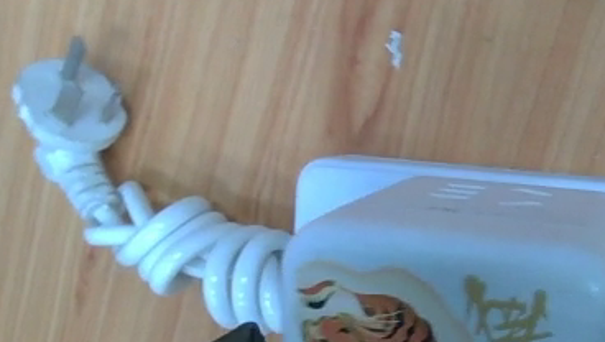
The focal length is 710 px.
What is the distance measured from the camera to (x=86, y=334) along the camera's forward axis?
273mm

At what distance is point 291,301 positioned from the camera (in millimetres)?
119

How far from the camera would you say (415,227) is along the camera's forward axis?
11.0 centimetres

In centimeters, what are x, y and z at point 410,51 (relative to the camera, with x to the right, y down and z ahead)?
(3.2, -3.4, 20.9)

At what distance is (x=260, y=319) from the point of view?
20.6 centimetres

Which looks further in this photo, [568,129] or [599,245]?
[568,129]

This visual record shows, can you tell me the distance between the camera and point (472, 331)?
10.3cm

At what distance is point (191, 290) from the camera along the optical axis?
0.25 m

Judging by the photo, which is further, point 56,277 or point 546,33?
point 56,277

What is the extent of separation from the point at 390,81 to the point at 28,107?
112 millimetres

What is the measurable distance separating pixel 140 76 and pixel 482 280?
18.0cm

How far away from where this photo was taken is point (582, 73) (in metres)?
0.18

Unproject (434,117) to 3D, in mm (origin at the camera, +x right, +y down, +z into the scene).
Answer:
(39, -15, 205)

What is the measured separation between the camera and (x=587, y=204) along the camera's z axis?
0.12 meters

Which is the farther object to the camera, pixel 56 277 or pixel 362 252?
pixel 56 277

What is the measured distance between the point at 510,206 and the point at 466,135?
0.263ft

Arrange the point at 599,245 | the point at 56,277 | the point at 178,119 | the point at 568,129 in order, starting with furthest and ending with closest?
the point at 56,277
the point at 178,119
the point at 568,129
the point at 599,245

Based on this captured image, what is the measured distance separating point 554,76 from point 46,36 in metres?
0.18

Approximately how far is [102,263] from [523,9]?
0.555ft

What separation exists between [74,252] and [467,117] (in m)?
0.15

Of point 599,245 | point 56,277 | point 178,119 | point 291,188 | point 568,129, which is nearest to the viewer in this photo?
point 599,245

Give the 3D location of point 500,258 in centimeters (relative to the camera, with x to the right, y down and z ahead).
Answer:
(2.9, 1.3, 10.1)

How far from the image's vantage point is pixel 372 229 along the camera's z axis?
0.11 m
